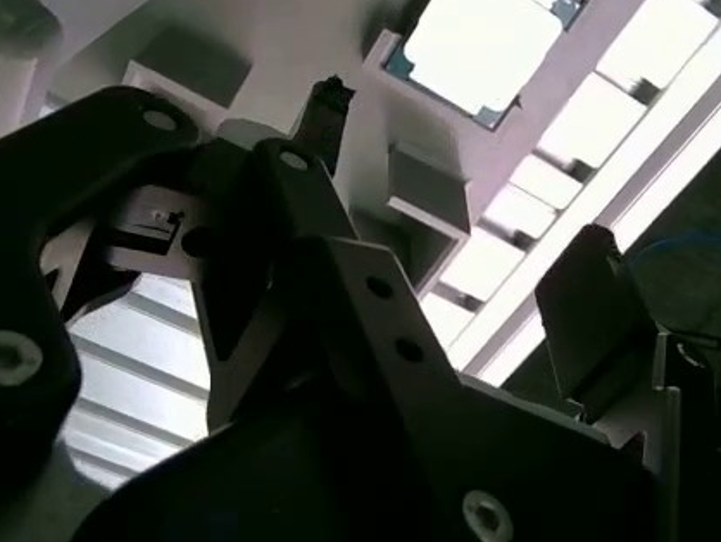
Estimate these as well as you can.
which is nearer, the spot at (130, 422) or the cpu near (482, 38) cpu near (482, 38)
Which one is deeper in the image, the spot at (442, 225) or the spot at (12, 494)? spot at (442, 225)
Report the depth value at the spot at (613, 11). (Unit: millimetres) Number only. 228
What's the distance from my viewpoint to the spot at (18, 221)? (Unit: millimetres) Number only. 79
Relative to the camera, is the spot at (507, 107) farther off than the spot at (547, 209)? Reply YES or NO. NO.
